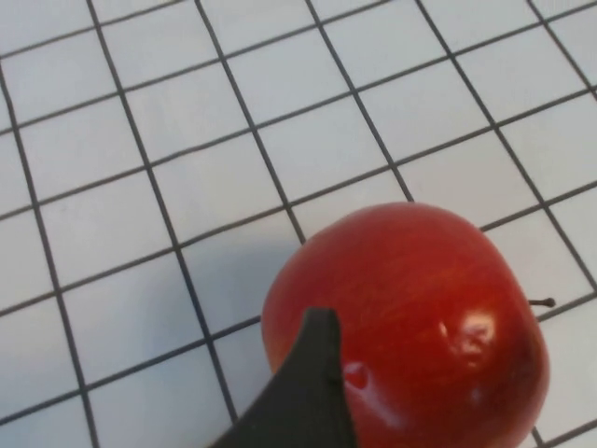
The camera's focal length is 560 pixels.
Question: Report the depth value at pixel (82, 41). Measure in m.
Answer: 0.27m

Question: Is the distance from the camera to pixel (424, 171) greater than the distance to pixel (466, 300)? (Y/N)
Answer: Y

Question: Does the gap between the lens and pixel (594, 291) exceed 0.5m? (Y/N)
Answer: N

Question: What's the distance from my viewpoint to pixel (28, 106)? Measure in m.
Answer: 0.26m

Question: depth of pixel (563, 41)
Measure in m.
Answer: 0.25m

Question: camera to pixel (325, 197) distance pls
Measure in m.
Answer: 0.24m

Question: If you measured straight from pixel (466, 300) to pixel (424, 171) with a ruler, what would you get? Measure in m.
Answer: 0.11m

